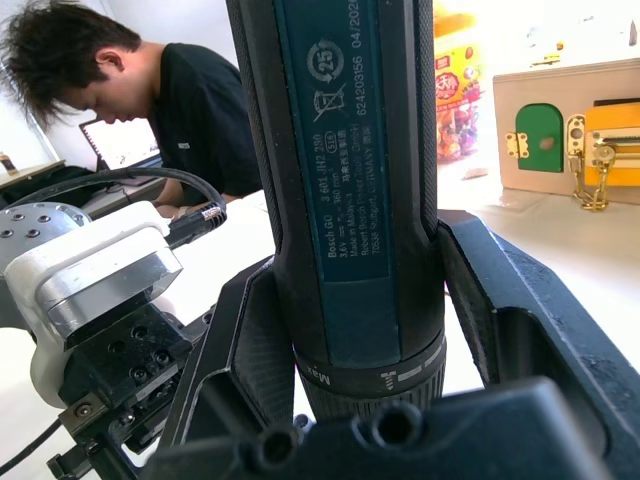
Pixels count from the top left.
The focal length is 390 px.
### Which is further into the scene, the point at (x=499, y=174) or the point at (x=94, y=446)?
The point at (x=499, y=174)

### Guess how far the point at (x=241, y=421) is from the lens. No need to be exact.
6 centimeters

### Camera-to-point at (x=463, y=140) range? No need to be exact.
54 centimeters

